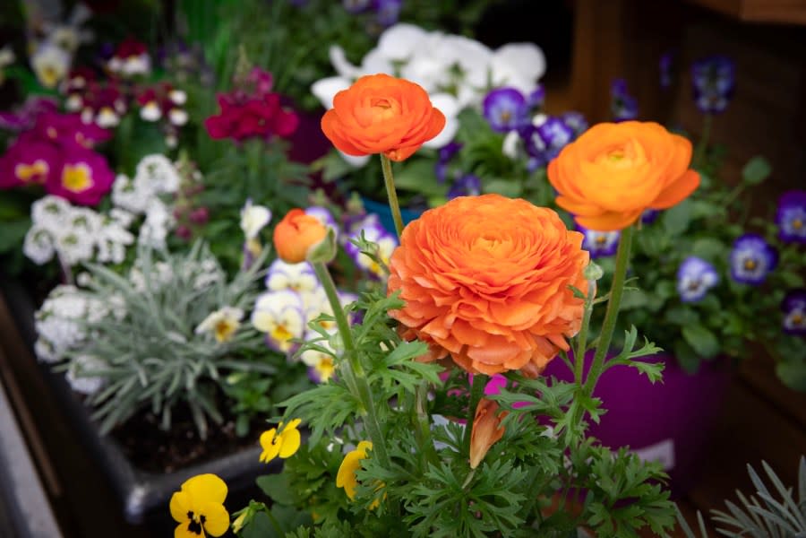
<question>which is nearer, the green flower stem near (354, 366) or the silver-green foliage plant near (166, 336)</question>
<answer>The green flower stem</answer>
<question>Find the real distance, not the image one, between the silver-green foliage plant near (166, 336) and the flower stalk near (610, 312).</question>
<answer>514 millimetres</answer>
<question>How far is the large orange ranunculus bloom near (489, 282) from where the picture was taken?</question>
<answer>567 millimetres</answer>
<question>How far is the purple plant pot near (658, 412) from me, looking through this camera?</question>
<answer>963 millimetres</answer>
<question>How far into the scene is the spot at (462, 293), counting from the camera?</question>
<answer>570 millimetres</answer>
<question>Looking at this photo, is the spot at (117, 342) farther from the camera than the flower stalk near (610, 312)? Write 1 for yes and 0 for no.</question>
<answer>1</answer>
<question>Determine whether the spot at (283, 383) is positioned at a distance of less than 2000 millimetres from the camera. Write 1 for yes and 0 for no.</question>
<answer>1</answer>
